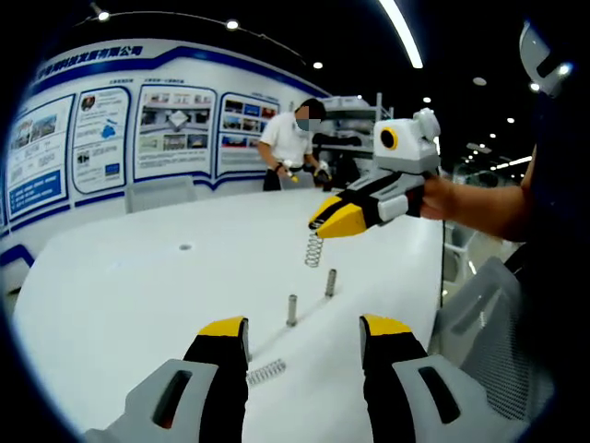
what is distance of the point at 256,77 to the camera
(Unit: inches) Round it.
83
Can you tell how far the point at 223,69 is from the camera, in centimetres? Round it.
171
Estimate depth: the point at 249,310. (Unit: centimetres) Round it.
31
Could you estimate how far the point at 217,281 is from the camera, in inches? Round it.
15
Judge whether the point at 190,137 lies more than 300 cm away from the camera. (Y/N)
N
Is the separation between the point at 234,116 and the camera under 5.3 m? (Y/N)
Y
